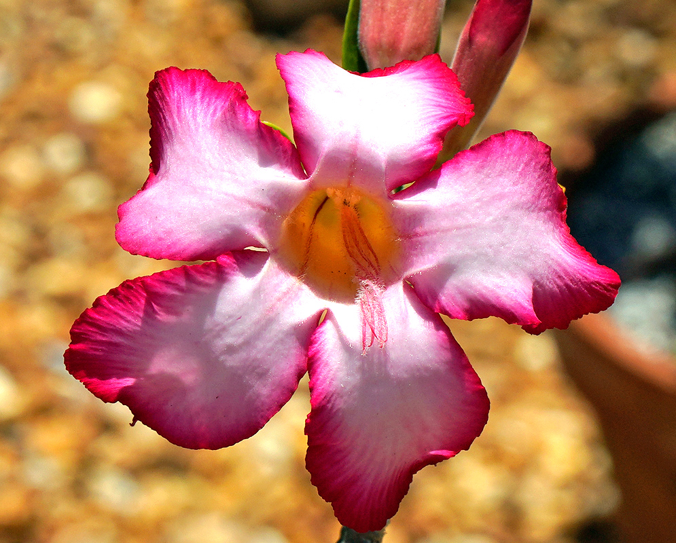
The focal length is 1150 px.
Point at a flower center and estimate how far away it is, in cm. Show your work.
Pixel: (340, 243)
Edges: (290, 214), (395, 277)
Size in pixels = √((395 − 290)² + (277 − 214)²) = 122 px
Real size ≈ 1.6 cm
Distance from the camera = focal length × real size ÷ size in pixels = 1150 × 1.6 ÷ 122 = 15.1 cm
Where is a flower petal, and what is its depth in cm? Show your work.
Pixel: (199, 347)
Edges: (66, 367), (315, 326)
Size in pixels = √((315 − 66)² + (367 − 326)²) = 252 px
Real size ≈ 2.8 cm
Distance from the camera = focal length × real size ÷ size in pixels = 1150 × 2.8 ÷ 252 = 12.8 cm
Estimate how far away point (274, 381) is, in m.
0.130
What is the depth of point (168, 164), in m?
0.131
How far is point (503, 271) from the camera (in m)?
0.131
